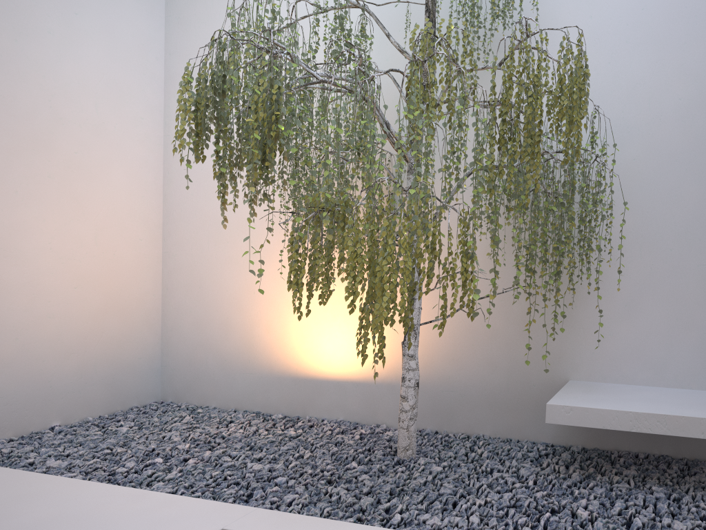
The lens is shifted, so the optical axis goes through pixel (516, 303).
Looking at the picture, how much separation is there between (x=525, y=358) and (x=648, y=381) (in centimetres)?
78

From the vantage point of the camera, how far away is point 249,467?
122 inches

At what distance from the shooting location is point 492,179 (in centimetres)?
258

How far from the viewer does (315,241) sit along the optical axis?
2.48 meters

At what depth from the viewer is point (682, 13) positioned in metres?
3.37

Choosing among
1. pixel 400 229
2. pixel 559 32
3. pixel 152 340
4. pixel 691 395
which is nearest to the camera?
pixel 400 229

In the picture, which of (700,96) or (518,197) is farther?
(700,96)

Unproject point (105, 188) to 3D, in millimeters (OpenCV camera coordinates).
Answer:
(-2831, -795, 3971)

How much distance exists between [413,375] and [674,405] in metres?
1.45

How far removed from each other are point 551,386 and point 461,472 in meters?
0.85

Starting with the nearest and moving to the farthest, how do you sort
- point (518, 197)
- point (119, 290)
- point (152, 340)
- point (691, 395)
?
point (518, 197) → point (691, 395) → point (119, 290) → point (152, 340)

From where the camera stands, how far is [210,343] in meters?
4.36

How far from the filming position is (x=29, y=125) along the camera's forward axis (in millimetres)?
3486

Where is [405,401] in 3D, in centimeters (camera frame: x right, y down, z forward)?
(-62, 55, 329)

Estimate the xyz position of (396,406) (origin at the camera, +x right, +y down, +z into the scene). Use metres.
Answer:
(-0.80, 0.70, 3.97)

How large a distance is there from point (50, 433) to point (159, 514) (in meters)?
1.88

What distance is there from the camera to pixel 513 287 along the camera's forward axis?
371cm

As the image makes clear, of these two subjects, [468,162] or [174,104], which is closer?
[468,162]

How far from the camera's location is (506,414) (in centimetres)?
376

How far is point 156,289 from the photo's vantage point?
4413mm

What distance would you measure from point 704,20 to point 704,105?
19.1 inches

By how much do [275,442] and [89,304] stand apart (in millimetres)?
1693

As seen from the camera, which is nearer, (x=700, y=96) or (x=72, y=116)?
(x=700, y=96)
